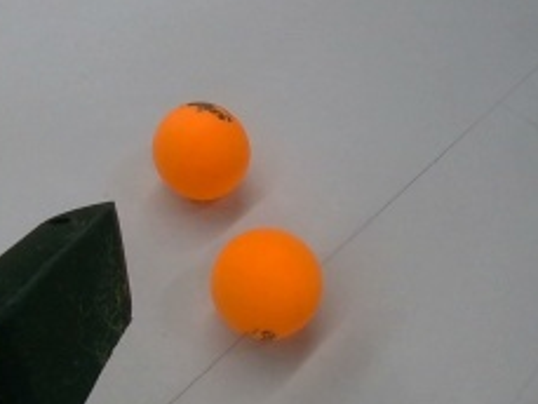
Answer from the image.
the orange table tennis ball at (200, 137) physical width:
4 centimeters.
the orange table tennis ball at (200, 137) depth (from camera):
20 centimeters.
